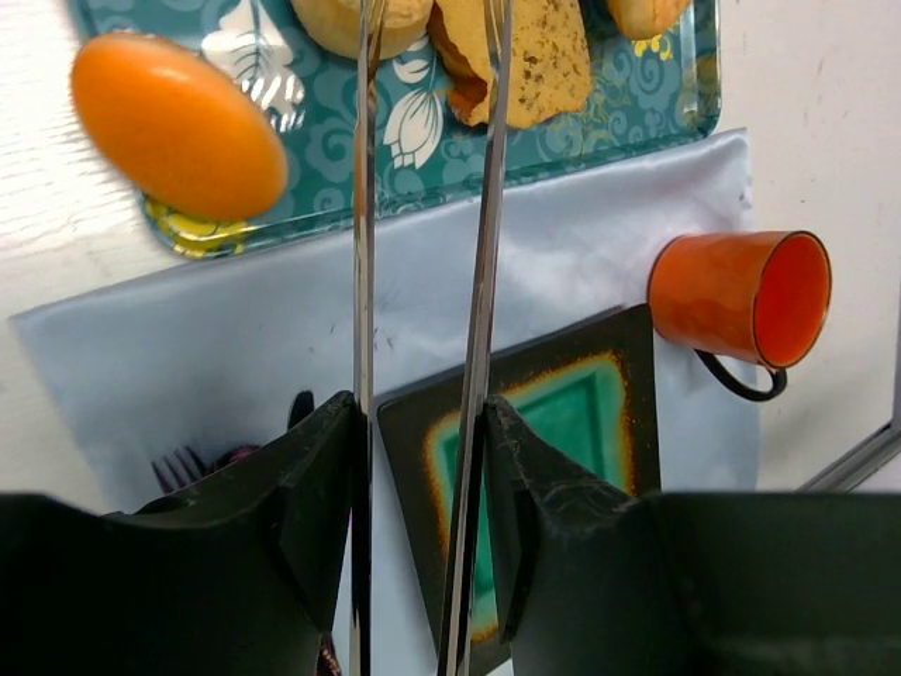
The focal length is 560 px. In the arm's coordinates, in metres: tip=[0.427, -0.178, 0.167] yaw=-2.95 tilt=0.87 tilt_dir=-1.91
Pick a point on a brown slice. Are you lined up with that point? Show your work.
Brown slice: pixel (552, 83)
Spot straight below the gripper: (279, 333)
Error right in the image: about 0.145 m
Error up in the image: about 0.130 m
Image right, in the arm's axes = (cos(yaw), sin(yaw)) = (cos(-2.95), sin(-2.95)) = (-0.982, -0.190)
Image up, in the arm's axes = (-sin(yaw), cos(yaw)) = (0.190, -0.982)
Move = error right * image right + error up * image up = 0.145 * (-0.982, -0.190) + 0.130 * (0.190, -0.982) = (-0.118, -0.155) m
Goal = tip + move = (0.427, -0.178) + (-0.118, -0.155) = (0.309, -0.333) m
Distance to move = sqrt((-0.118)^2 + (-0.155)^2) = 0.195 m
Lined up (within 0.02 m)? 0.195 >= 0.02, so no
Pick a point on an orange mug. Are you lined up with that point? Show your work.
Orange mug: pixel (742, 296)
Spot straight below the gripper: (279, 333)
Error right in the image: about 0.262 m
Error up in the image: about 0.012 m
Image right, in the arm's axes = (cos(yaw), sin(yaw)) = (cos(-2.95), sin(-2.95)) = (-0.982, -0.190)
Image up, in the arm's axes = (-sin(yaw), cos(yaw)) = (0.190, -0.982)
Move = error right * image right + error up * image up = 0.262 * (-0.982, -0.190) + 0.012 * (0.190, -0.982) = (-0.255, -0.062) m
Goal = tip + move = (0.427, -0.178) + (-0.255, -0.062) = (0.172, -0.240) m
Distance to move = sqrt((-0.255)^2 + (-0.062)^2) = 0.262 m
Lined up (within 0.02 m)? 0.262 >= 0.02, so no
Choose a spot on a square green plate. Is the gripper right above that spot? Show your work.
Square green plate: pixel (655, 99)
Spot straight below the gripper: (279, 333)
Error right in the image: about 0.256 m
Error up in the image: about 0.141 m
Image right, in the arm's axes = (cos(yaw), sin(yaw)) = (cos(-2.95), sin(-2.95)) = (-0.982, -0.190)
Image up, in the arm's axes = (-sin(yaw), cos(yaw)) = (0.190, -0.982)
Move = error right * image right + error up * image up = 0.256 * (-0.982, -0.190) + 0.141 * (0.190, -0.982) = (-0.225, -0.187) m
Goal = tip + move = (0.427, -0.178) + (-0.225, -0.187) = (0.202, -0.365) m
Distance to move = sqrt((-0.225)^2 + (-0.187)^2) = 0.293 m
Lined up (within 0.02 m)? 0.293 >= 0.02, so no
